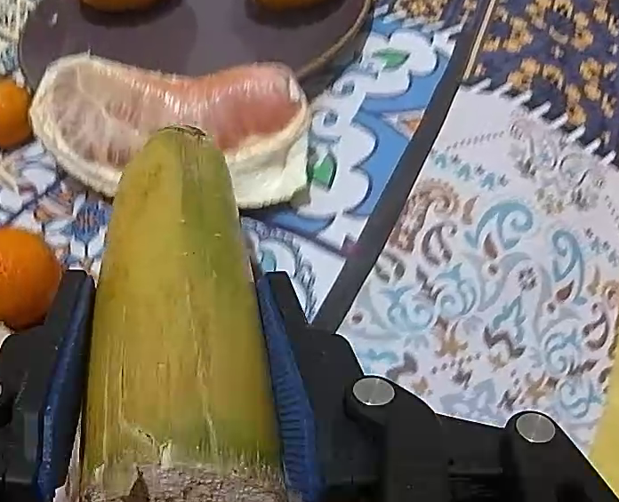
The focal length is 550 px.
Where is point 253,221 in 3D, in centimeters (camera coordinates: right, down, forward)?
(-2.0, -1.1, 19.9)

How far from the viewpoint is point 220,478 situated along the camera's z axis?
75mm

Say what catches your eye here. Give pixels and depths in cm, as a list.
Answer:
- plate [187, 29]: 27.2 cm

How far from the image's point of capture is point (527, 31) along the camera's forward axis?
25.1 centimetres

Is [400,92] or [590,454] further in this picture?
[400,92]

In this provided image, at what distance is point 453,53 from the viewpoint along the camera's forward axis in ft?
0.795

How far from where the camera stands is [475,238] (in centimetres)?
18.9

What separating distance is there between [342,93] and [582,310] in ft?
0.441

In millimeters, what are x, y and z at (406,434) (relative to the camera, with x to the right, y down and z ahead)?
(15, 27, 78)

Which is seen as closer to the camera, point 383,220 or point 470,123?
point 383,220

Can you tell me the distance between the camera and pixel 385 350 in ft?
0.552

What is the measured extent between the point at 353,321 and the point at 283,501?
3.79 inches

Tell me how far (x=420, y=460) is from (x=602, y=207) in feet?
0.566

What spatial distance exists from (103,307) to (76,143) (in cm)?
12.1

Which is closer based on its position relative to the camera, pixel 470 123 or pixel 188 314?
pixel 188 314

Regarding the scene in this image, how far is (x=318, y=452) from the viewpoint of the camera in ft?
0.254

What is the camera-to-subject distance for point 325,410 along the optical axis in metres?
0.084

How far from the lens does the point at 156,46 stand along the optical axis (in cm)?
26.6
